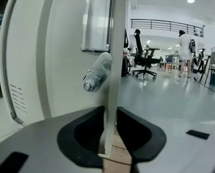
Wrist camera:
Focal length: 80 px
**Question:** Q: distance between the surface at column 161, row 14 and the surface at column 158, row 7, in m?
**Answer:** Approx. 0.54 m

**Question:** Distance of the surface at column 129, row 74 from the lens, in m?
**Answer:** Approx. 2.04 m

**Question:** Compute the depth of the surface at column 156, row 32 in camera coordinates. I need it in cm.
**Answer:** Approx. 404 cm

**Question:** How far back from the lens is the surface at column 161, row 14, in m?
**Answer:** Approx. 3.28 m

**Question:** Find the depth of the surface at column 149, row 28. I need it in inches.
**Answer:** Approx. 164 in

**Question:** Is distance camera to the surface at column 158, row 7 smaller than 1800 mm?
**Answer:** Nope

